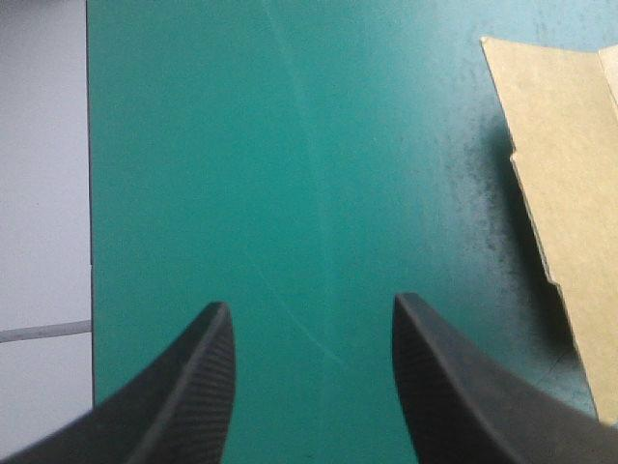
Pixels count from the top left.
**What is the forward (approach-axis) distance from the jaw tips to the teal-green cover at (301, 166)? Round it. Say it as you would aloud.**
nine inches

**Is the teal-green cover within 0.4 inches of the gripper's line of approach? Return a boolean.**
false

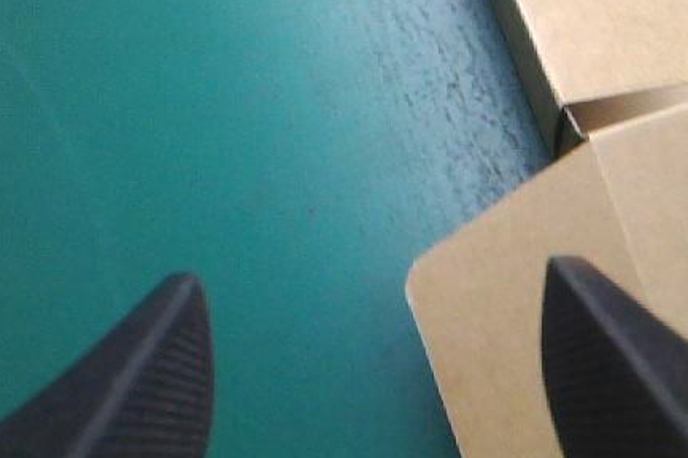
**What is the forward (approach-axis) distance from the jaw tips to the box at (685, 5)? Round it. Say it as you would aloud.**
eleven inches

